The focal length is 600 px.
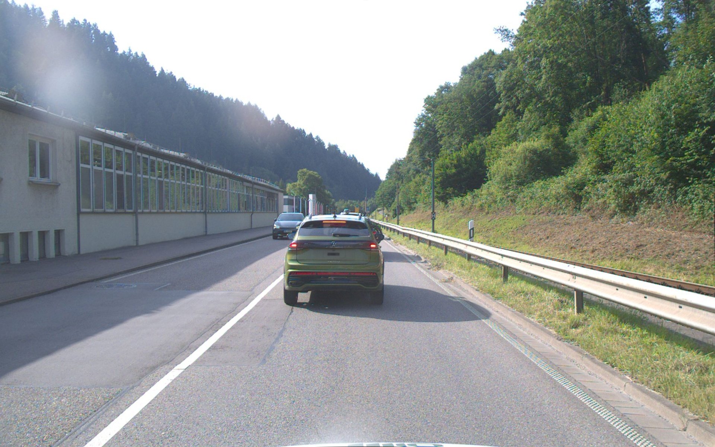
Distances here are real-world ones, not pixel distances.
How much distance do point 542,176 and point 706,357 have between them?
2011 inches

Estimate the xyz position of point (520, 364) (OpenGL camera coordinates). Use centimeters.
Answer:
(166, -146, -637)

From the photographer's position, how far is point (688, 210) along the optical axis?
26.6 m

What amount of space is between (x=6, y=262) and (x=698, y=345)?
16.2 metres

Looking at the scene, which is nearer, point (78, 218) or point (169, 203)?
point (78, 218)

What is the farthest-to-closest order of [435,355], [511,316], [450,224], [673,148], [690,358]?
[450,224] → [673,148] → [511,316] → [435,355] → [690,358]

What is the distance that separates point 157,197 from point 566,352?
24182 mm

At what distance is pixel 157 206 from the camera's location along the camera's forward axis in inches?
1094

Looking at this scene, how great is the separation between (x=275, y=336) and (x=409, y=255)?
626 inches

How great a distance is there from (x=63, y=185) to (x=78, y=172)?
909mm

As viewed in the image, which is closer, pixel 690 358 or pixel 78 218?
pixel 690 358

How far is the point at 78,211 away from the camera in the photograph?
19702 mm

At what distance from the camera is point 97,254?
64.8ft

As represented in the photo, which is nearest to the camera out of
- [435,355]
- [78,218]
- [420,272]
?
[435,355]

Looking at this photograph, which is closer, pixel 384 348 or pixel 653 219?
pixel 384 348

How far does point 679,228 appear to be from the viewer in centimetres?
2663

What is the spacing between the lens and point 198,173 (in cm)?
3556

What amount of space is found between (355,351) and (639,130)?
2775 centimetres

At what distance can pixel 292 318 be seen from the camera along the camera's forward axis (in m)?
8.97

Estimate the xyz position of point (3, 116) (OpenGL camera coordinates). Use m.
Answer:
(-9.38, 2.56, -15.65)

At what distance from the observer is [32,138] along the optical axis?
57.1 feet

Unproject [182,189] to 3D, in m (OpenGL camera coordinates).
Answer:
(-9.59, 1.53, -31.83)

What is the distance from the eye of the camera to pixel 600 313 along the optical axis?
792 centimetres
